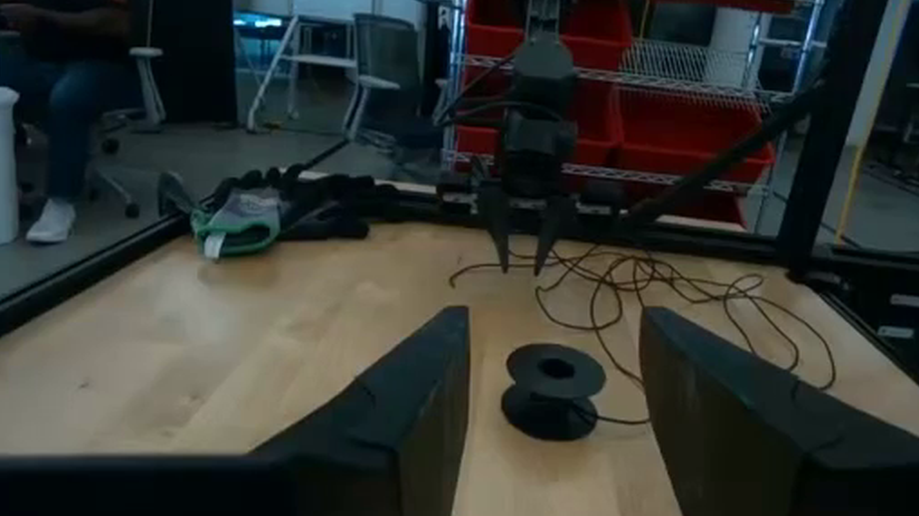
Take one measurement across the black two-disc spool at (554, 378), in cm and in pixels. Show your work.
Physical size ≈ 6.2 cm
Edges: (546, 438), (559, 346)
Size in pixels = √((559 - 546)² + (438 - 346)²) = 93 px
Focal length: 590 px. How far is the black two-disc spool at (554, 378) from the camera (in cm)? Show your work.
Distance from the camera = focal length × physical size / size in pixels = 590 × 6.2 / 93 = 39.3 cm
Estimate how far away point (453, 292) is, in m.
0.565
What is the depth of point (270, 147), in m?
3.783
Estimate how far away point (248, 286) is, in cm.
52.9
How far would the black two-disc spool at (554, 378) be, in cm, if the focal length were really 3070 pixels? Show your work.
Distance from the camera = focal length × physical size / size in pixels = 3070 × 6.2 / 93 = 204.7 cm
